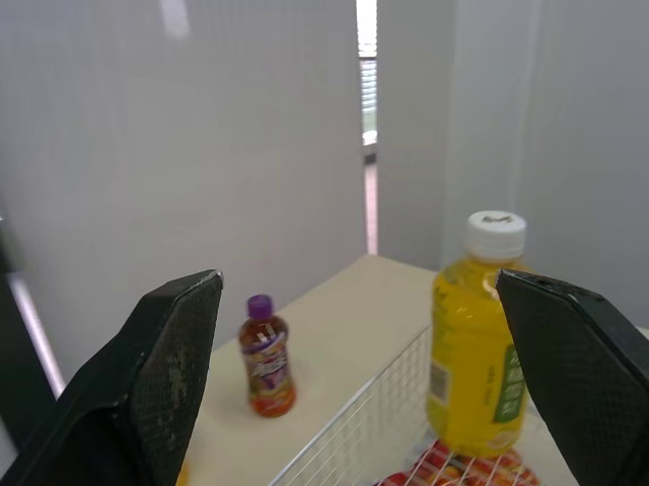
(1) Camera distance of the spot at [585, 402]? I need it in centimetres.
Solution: 6.9 cm
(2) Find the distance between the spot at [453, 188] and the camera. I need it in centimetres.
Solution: 91.5 cm
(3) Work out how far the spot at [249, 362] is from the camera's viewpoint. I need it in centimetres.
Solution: 46.4 cm
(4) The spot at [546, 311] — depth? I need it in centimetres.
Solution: 8.1 cm
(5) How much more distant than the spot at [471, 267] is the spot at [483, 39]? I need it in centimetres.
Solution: 59.9 cm
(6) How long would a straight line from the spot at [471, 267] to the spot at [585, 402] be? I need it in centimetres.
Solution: 15.3 cm
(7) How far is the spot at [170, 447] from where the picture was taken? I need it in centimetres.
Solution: 7.0 cm
